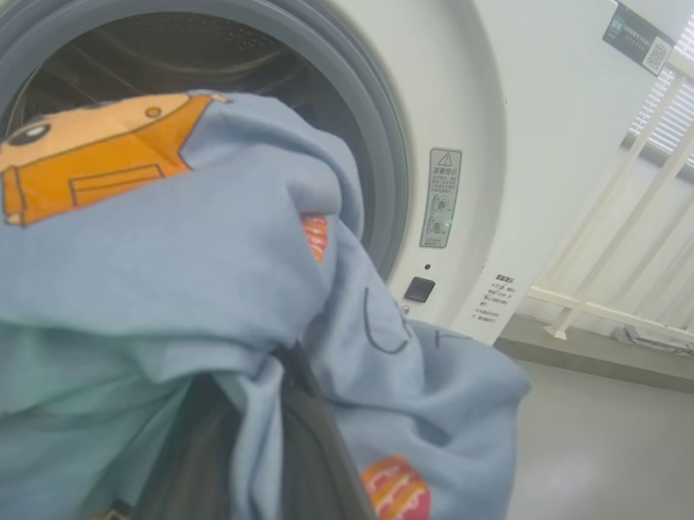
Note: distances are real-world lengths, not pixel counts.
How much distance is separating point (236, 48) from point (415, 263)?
0.703 ft

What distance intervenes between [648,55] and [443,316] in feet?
0.773

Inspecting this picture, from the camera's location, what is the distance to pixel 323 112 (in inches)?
11.91

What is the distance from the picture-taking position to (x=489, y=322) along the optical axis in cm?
40.2

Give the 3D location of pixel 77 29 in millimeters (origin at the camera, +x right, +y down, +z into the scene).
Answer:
(-150, -131, 212)

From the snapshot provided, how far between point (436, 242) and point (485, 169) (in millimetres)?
66

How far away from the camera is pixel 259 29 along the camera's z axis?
247mm

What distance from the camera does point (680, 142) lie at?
128.2 cm

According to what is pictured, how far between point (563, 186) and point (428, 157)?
108 mm

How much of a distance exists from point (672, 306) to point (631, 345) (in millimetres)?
177

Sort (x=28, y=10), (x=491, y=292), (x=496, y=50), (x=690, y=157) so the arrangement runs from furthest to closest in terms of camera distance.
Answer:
(x=690, y=157) → (x=491, y=292) → (x=496, y=50) → (x=28, y=10)

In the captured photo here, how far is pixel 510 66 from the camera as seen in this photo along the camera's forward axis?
0.966 feet

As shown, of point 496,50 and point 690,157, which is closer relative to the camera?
point 496,50

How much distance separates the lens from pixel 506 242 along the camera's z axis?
366 mm

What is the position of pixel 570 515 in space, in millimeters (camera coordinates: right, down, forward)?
(432, 500, 917)

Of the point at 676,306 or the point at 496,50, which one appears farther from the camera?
the point at 676,306

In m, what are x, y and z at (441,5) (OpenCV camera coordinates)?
(0.057, -0.157, 0.272)

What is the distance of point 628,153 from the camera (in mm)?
1258

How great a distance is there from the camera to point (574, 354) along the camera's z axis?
1.473 metres

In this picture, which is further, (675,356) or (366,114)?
(675,356)

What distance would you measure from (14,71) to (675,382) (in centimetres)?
197.9

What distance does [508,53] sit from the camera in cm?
29.0

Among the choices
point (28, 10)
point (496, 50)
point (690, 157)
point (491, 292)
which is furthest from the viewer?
point (690, 157)
